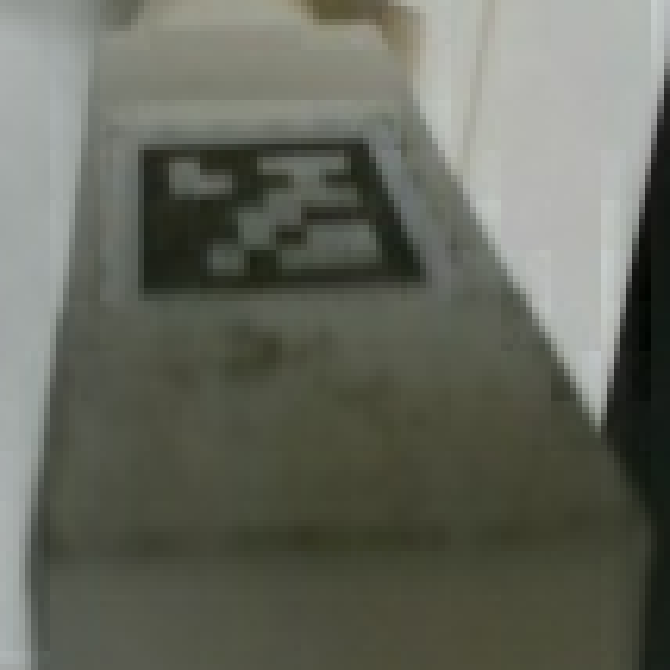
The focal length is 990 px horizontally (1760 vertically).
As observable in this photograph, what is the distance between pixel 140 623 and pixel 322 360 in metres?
0.02

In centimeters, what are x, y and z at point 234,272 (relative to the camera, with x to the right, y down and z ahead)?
(-0.7, -0.2, 6.9)

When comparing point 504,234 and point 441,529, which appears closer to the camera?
point 441,529

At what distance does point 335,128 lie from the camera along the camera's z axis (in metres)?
0.08

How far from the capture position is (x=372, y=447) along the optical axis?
0.07m

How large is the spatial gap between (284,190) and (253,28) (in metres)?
0.04

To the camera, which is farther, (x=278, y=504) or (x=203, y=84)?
(x=203, y=84)

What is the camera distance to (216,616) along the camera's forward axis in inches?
2.38

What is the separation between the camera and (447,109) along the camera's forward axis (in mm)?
116

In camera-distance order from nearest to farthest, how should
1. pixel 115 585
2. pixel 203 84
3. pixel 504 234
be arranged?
pixel 115 585 → pixel 203 84 → pixel 504 234

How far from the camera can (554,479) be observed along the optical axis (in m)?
0.06

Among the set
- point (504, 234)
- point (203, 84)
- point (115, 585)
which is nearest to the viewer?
point (115, 585)

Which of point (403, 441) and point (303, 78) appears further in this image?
point (303, 78)

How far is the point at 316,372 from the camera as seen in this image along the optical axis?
69 millimetres

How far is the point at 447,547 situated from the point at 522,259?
0.06 metres

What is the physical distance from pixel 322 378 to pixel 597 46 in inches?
2.40

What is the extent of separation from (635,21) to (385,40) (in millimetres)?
28

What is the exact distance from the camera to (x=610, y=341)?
124 millimetres

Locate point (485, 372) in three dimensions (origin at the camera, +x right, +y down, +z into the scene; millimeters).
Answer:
(10, 1, 65)

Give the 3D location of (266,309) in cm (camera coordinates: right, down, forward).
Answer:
(-0.5, -0.1, 6.8)

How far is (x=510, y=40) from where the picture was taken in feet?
0.38

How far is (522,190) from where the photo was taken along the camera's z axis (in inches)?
4.68
